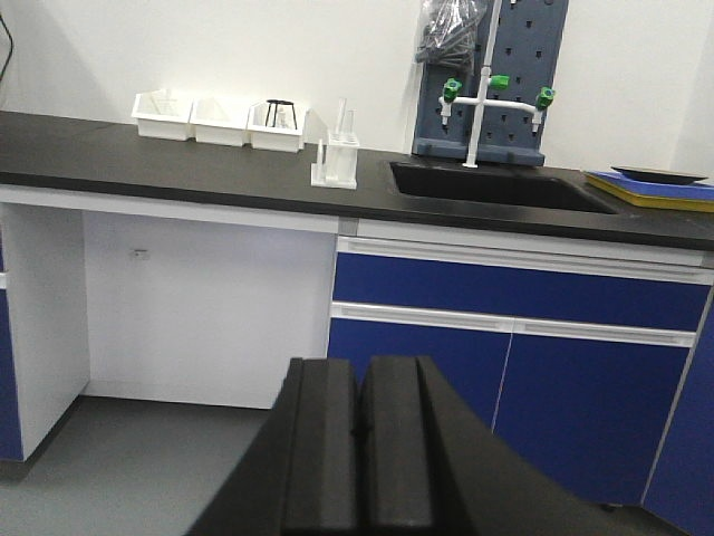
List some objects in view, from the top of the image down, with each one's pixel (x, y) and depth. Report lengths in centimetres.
blue pegboard drying rack: [530, 31]; 164.8 cm
clear plastic bag: [449, 39]; 159.5 cm
white plastic bin: [161, 113]; 161.7 cm
white plastic bin: [214, 120]; 171.0 cm
white plastic bin: [263, 136]; 155.4 cm
black shallow dish: [662, 176]; 139.9 cm
black sink: [505, 187]; 159.7 cm
blue tray: [705, 192]; 132.2 cm
yellow tray: [638, 200]; 133.4 cm
blue cabinet: [472, 361]; 119.0 cm
blue cabinet: [591, 415]; 123.7 cm
blue cabinet: [681, 491]; 123.5 cm

